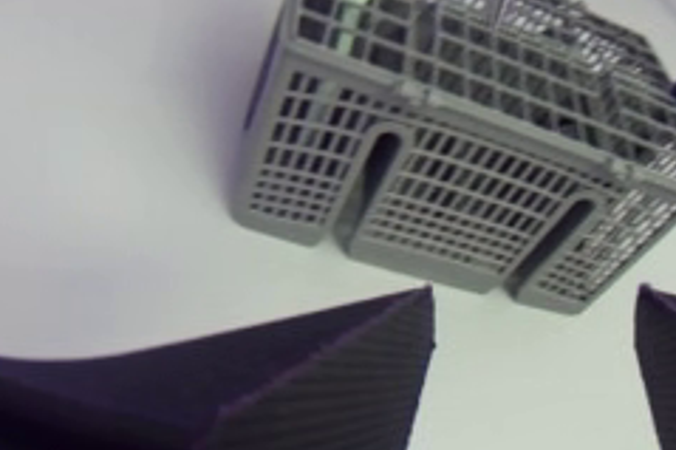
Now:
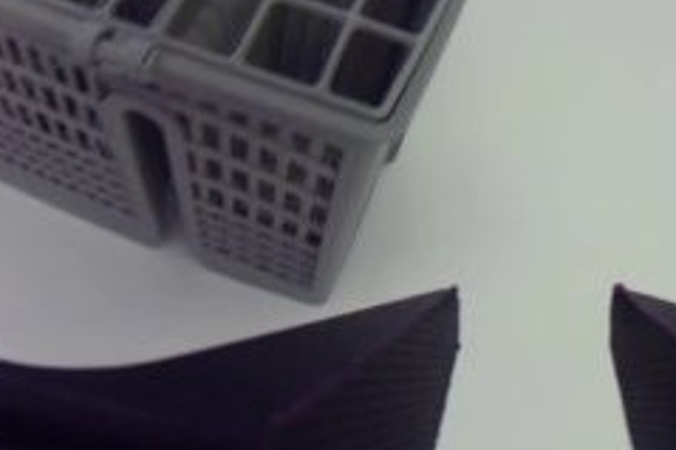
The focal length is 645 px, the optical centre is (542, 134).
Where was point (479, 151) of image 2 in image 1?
hidden
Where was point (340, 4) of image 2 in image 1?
[661, 146]
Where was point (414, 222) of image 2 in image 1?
hidden
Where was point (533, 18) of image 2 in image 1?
hidden
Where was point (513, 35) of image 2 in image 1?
hidden
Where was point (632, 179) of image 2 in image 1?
out of view
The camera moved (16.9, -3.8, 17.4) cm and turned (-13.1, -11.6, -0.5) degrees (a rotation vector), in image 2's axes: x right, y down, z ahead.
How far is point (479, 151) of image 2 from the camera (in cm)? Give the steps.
Same point in image 1: hidden, so can't triangulate
Depth by eye ≈ 26.6 cm
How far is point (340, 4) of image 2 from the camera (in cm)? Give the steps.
Same point in image 1: (661, 146)
Lens distortion: too large to triangulate
Depth by eye ≈ 12.8 cm
